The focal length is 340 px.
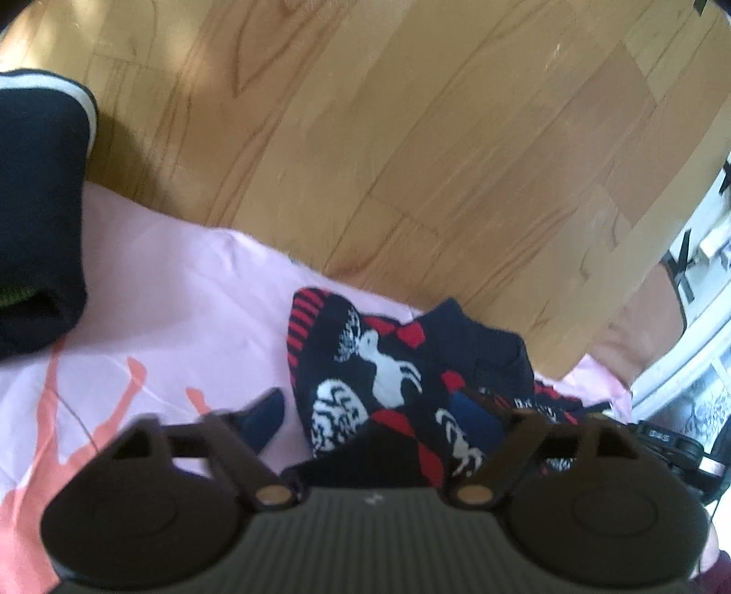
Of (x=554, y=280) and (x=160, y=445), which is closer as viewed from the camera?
(x=160, y=445)

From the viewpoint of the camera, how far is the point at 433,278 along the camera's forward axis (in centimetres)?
32.6

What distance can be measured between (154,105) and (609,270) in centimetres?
47.7

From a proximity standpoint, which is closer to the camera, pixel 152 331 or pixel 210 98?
pixel 152 331

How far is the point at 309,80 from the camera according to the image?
199 mm

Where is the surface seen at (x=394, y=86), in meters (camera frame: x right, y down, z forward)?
(0.014, -0.157, 0.209)

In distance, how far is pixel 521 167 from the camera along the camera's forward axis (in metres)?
0.258

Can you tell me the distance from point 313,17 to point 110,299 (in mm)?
216

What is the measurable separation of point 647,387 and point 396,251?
667mm

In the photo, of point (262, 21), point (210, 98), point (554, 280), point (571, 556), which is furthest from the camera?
point (554, 280)

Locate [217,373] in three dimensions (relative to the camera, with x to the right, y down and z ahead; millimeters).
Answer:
(-80, 33, 163)

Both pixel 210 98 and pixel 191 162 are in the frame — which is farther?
pixel 191 162

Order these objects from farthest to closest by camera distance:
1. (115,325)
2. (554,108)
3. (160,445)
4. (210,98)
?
1. (554,108)
2. (210,98)
3. (115,325)
4. (160,445)

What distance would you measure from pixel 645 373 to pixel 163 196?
2.782 ft

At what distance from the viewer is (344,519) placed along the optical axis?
52 millimetres

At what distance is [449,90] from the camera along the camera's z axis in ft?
0.698

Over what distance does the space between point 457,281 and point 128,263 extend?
0.281 metres

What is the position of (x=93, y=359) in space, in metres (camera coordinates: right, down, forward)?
(-0.131, 0.023, 0.121)

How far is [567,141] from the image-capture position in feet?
0.793

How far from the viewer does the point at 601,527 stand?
0.140 ft

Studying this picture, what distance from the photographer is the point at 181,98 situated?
189 mm

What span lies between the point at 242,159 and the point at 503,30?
220 millimetres

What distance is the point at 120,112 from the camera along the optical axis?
17.9 cm
